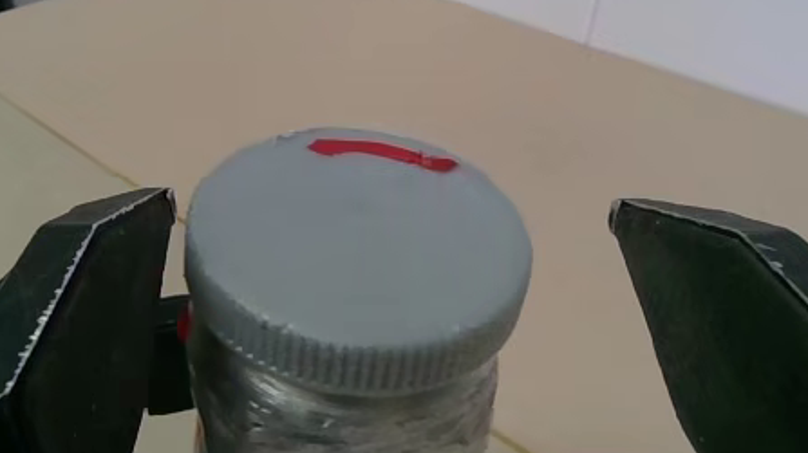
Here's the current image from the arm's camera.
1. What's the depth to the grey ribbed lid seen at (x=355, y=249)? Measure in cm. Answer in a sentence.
The grey ribbed lid seen at (x=355, y=249) sits 8.3 cm from the camera.
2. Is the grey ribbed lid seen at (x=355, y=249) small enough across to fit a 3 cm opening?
no
